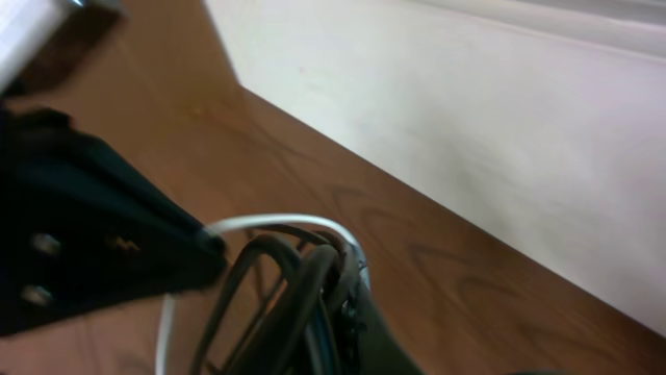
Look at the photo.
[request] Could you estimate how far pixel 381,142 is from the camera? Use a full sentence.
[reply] The z-distance from the camera to pixel 381,142 is 0.652 m.
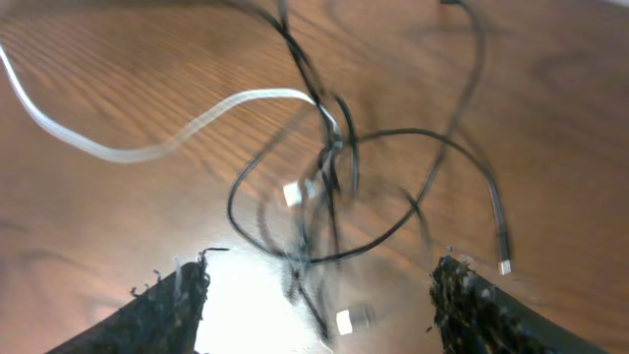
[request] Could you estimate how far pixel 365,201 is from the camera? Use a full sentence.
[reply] The z-distance from the camera to pixel 365,201 is 0.350 m.
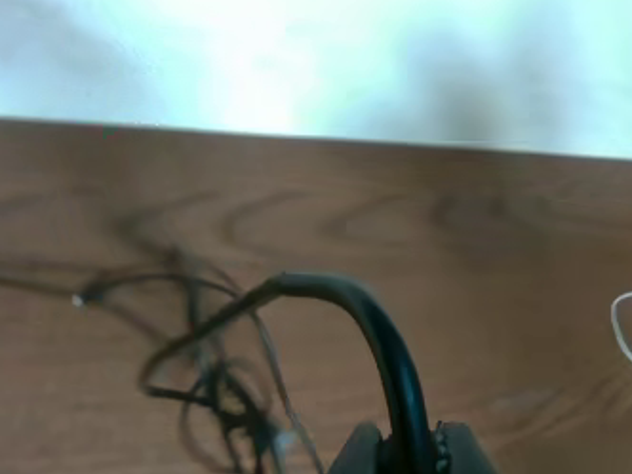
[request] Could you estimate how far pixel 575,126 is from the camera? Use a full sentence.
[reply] The z-distance from the camera to pixel 575,126 is 0.747 m.
